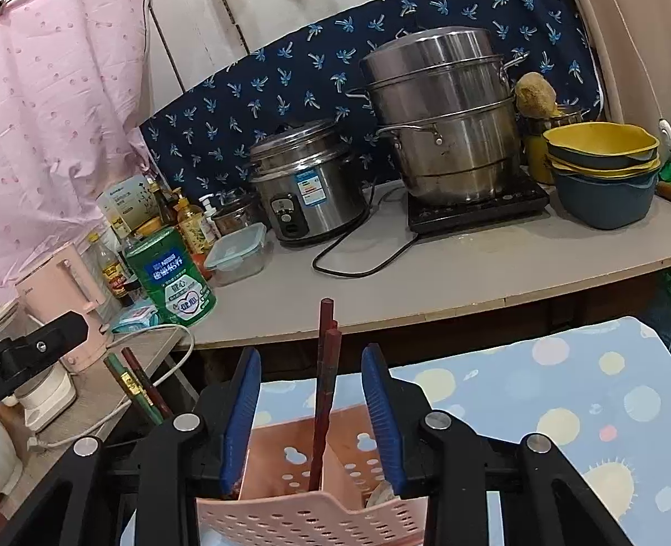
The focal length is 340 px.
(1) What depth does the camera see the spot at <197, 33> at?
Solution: approximately 35.7in
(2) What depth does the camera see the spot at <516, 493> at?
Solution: approximately 2.4in
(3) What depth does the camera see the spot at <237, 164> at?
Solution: approximately 41.9in
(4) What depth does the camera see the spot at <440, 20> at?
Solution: approximately 27.5in
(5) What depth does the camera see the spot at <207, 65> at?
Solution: approximately 38.1in
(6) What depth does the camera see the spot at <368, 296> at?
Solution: approximately 21.4in
